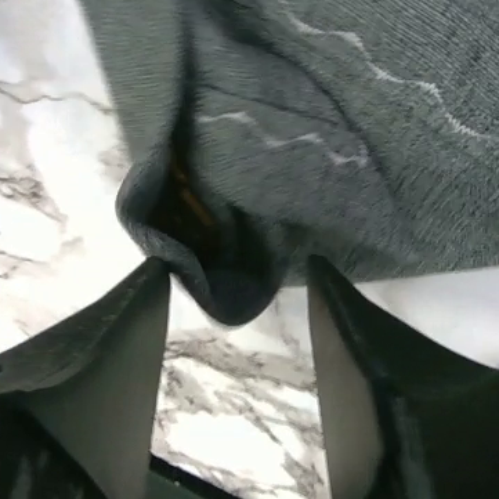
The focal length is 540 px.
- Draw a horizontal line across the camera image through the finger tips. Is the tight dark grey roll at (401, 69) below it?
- No.
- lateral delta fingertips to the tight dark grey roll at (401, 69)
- My estimate is 4.1 cm right.
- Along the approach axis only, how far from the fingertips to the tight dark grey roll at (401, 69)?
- The tight dark grey roll at (401, 69) is 2.7 cm ahead.
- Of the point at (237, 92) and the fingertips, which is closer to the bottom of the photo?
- The fingertips are nearer the bottom of the photo than the point at (237, 92).
